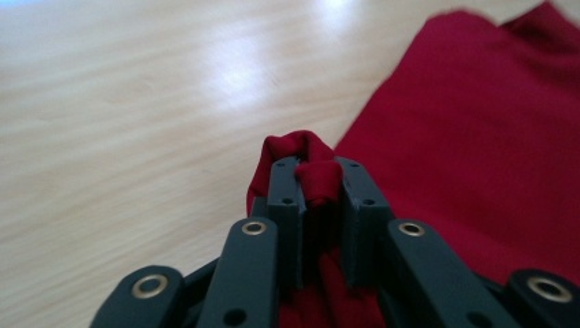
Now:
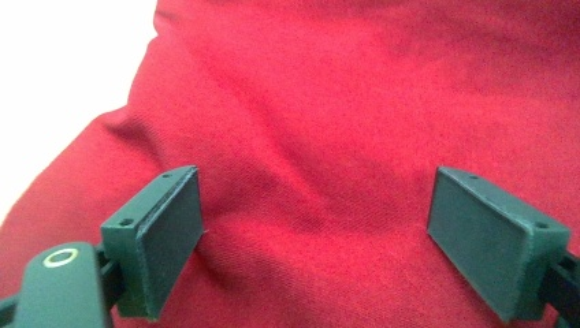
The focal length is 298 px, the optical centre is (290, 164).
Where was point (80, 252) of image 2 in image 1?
on the gripper
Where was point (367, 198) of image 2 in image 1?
out of view
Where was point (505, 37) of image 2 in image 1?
out of view
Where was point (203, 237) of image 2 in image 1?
out of view
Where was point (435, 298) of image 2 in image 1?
out of view
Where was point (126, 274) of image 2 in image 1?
on the gripper
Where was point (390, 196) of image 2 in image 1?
out of view
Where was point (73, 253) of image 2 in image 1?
on the gripper
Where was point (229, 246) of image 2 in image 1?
out of view
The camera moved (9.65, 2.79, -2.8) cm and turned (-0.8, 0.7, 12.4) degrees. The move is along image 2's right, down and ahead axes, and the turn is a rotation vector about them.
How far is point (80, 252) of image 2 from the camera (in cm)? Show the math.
Same point in image 1: it moves with the camera, so can't triangulate
Depth ≈ 6.0 cm
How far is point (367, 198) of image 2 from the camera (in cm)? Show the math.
Same point in image 1: out of view, so can't triangulate
Depth ≈ 10.1 cm
